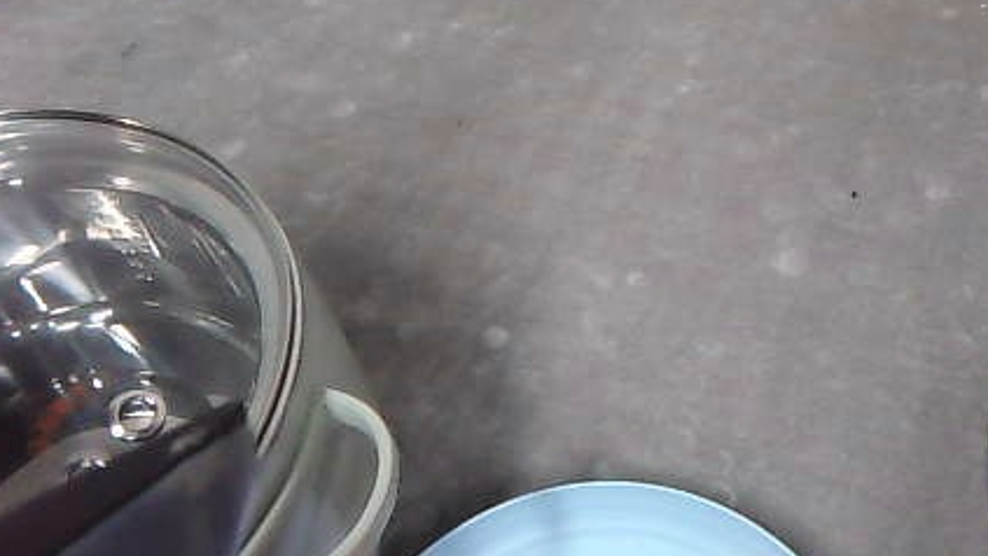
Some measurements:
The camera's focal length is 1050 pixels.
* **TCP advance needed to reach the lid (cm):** 27.2
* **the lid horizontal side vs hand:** left
